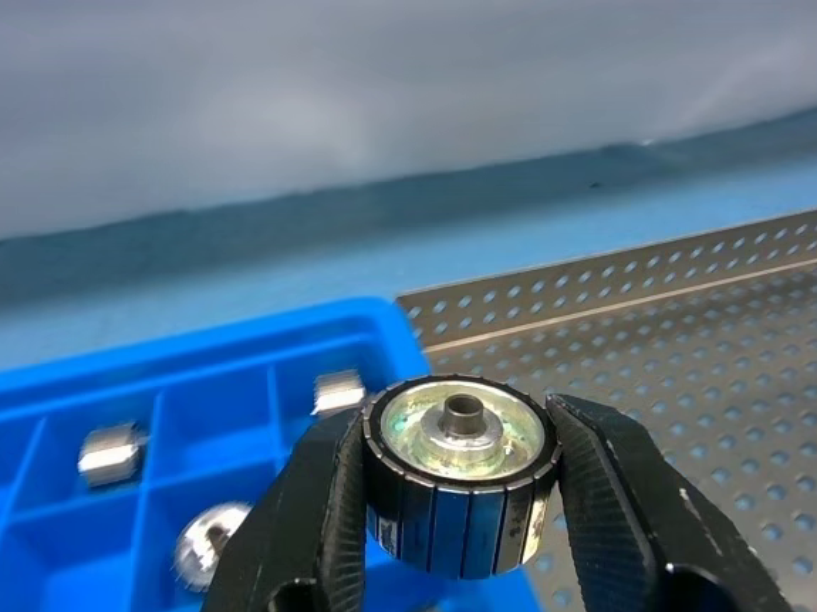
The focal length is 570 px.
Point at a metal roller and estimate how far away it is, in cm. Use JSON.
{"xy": [462, 453], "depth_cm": 8.8}
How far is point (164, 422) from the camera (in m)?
0.269
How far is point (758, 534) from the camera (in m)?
0.235
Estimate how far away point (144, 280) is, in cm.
47.1
